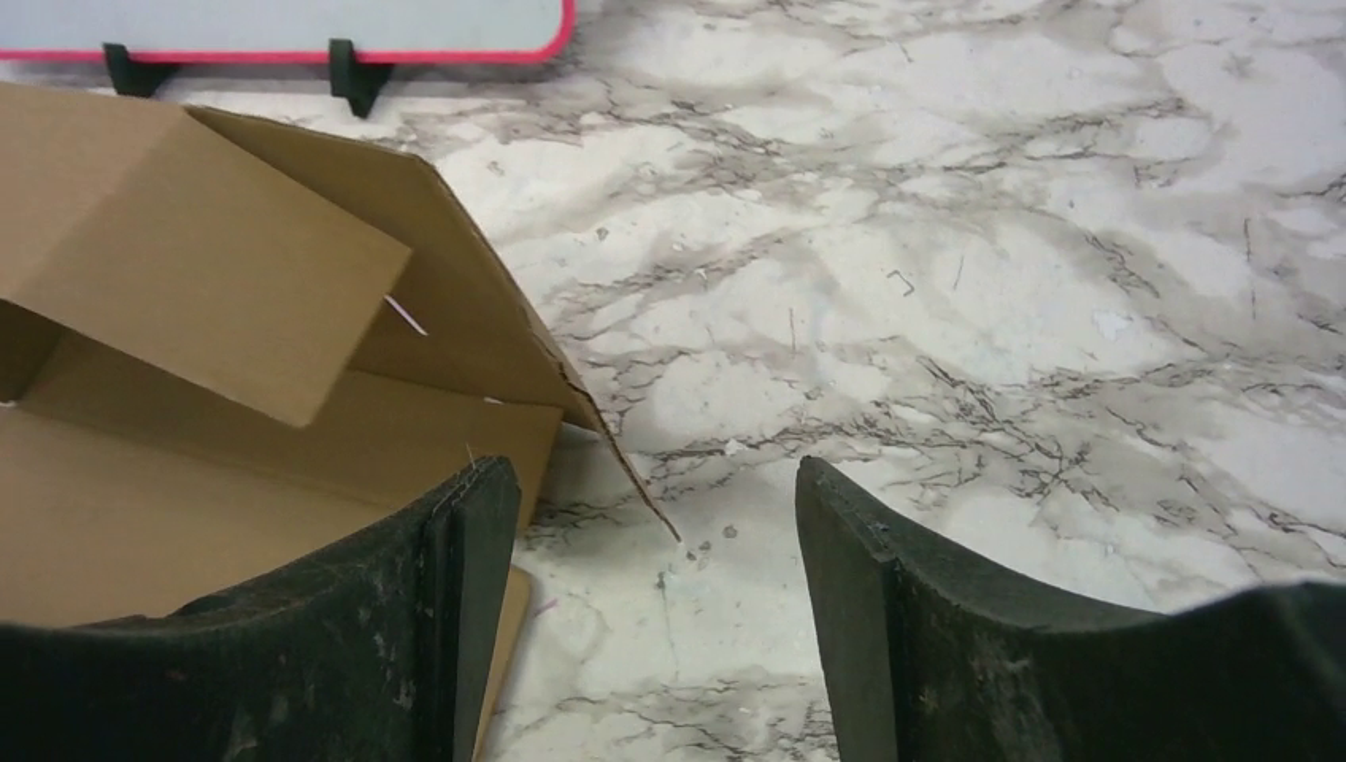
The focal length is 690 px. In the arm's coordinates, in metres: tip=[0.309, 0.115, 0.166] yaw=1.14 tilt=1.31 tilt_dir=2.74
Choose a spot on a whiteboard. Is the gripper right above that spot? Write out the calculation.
Whiteboard: at (199, 43)
Where the gripper would land: (712, 583)
Gap right in the picture ≈ -0.292 m
Gap up in the picture ≈ 0.312 m
Picture right, in the arm's axes = (cos(yaw), sin(yaw)) = (cos(1.14), sin(1.14)) = (0.418, 0.909)
Picture up, in the arm's axes = (-sin(yaw), cos(yaw)) = (-0.909, 0.418)
Move = gap right · picture right + gap up · picture up = -0.292 · (0.418, 0.909) + 0.312 · (-0.909, 0.418) = (-0.406, -0.135) m
Goal = tip + move = (0.309, 0.115) + (-0.406, -0.135) = (-0.097, -0.020) m
Distance to move = √((-0.406)² + (-0.135)²) = 0.428 m
Lined up (within 0.02 m)? 0.428 ≥ 0.02, so no
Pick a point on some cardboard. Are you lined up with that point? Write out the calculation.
Cardboard: at (278, 348)
Where the gripper would land: (712, 583)
Gap right in the picture ≈ -0.085 m
Gap up in the picture ≈ 0.029 m
Picture right, in the arm's axes = (cos(yaw), sin(yaw)) = (cos(1.14), sin(1.14)) = (0.418, 0.909)
Picture up, in the arm's axes = (-sin(yaw), cos(yaw)) = (-0.909, 0.418)
Move = gap right · picture right + gap up · picture up = -0.085 · (0.418, 0.909) + 0.029 · (-0.909, 0.418) = (-0.062, -0.065) m
Goal = tip + move = (0.309, 0.115) + (-0.062, -0.065) = (0.247, 0.050) m
Distance to move = √((-0.062)² + (-0.065)²) = 0.090 m
Lined up (within 0.02 m)? 0.090 ≥ 0.02, so no
